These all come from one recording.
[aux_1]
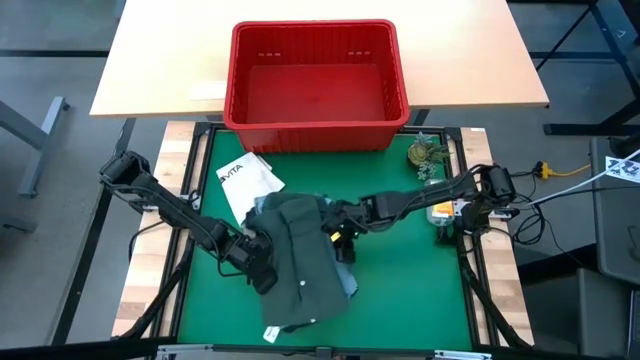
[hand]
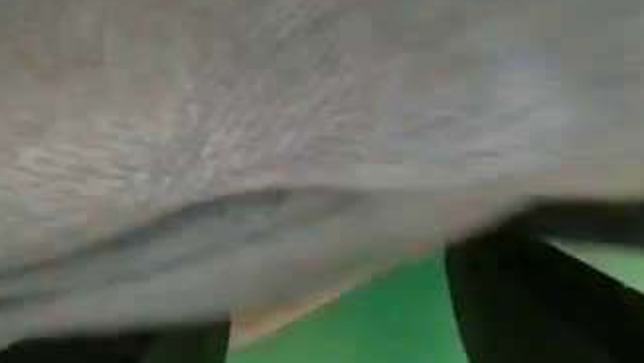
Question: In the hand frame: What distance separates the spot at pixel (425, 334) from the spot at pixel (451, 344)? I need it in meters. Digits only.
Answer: 0.008

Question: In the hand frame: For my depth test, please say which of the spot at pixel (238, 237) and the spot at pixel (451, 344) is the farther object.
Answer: spot at pixel (451, 344)

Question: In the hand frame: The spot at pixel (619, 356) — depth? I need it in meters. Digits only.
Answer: 0.064

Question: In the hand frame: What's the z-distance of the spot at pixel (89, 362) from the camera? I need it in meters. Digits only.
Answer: 0.059

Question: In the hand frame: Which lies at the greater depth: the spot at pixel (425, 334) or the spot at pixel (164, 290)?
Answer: spot at pixel (425, 334)

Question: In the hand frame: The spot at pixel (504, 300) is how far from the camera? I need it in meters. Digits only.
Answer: 0.087

